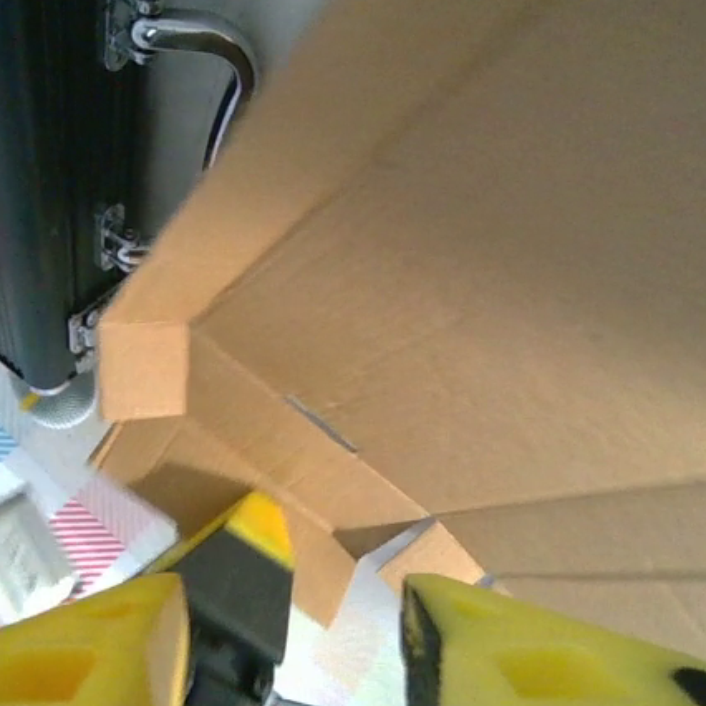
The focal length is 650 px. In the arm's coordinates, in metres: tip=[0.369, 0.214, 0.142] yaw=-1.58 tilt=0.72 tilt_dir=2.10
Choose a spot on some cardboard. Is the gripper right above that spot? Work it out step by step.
Cardboard: at (565, 173)
Spot straight below the gripper: (590, 206)
Gap right in the image: about -0.008 m
Gap up in the image: about 0.007 m
Image right, in the arm's axes = (cos(yaw), sin(yaw)) = (cos(-1.58), sin(-1.58)) = (-0.009, -1.000)
Image up, in the arm's axes = (-sin(yaw), cos(yaw)) = (1.000, -0.009)
Move = gap right * image right + gap up * image up = -0.008 * (-0.009, -1.000) + 0.007 * (1.000, -0.009) = (0.007, 0.008) m
New position = tip + move = (0.369, 0.214) + (0.007, 0.008) = (0.376, 0.222) m
Distance to move = sqrt(0.007^2 + 0.008^2) = 0.011 m
Lined up (within 0.02 m)? 0.011 < 0.02, so yes
